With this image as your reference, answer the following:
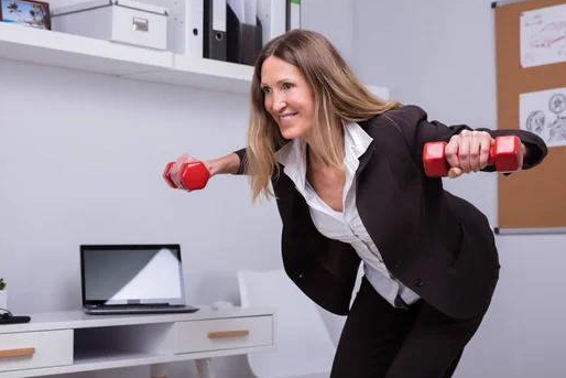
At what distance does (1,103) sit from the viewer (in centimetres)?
289

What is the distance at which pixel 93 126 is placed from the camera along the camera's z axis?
315 centimetres

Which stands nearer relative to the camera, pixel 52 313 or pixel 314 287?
pixel 314 287

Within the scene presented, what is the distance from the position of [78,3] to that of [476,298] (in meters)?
1.74

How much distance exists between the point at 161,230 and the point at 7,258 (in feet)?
2.13

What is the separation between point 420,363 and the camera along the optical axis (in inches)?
75.6

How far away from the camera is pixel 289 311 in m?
3.59

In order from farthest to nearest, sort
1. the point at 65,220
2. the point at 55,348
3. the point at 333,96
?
the point at 65,220 → the point at 55,348 → the point at 333,96

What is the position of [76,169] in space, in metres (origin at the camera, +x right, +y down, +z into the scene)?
(-0.72, -0.07, 3.10)

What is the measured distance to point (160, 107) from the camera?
3.38m

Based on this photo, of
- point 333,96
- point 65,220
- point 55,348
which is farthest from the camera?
point 65,220

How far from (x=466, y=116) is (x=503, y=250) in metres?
0.61

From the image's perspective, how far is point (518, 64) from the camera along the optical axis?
3.73 m

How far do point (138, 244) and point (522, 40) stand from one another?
5.90 ft

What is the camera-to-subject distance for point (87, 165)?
3.13m

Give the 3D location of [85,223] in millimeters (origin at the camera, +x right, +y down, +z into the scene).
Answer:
(-695, 120, 3121)

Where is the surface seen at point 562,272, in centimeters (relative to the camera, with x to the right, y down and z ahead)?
(112, 34, 359)

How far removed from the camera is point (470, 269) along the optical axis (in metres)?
1.98

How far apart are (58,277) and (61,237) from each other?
0.14m

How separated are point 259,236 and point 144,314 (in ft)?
3.56

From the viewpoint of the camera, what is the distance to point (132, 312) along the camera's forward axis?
273 centimetres

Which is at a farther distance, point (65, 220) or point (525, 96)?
point (525, 96)

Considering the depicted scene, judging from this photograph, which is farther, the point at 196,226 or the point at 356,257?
the point at 196,226
